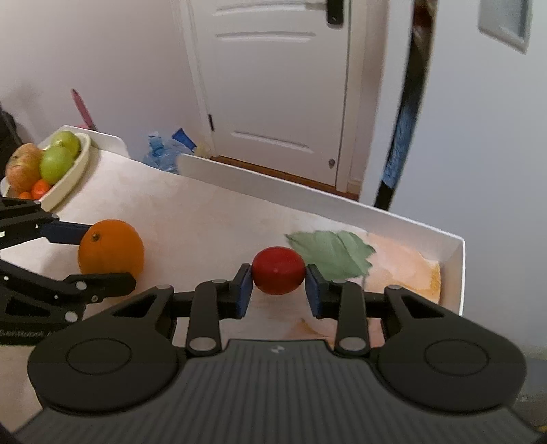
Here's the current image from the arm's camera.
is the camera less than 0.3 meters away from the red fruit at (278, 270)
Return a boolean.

True

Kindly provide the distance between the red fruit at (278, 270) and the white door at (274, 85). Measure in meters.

Around 1.132 meters, point to point.

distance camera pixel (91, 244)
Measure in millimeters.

The camera is 148 millimeters from pixel (91, 244).

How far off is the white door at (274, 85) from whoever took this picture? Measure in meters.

1.088 meters or so.

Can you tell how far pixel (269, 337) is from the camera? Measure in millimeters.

About 156 millimeters from the camera.

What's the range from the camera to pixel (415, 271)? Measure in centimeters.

About 17.0 centimeters.

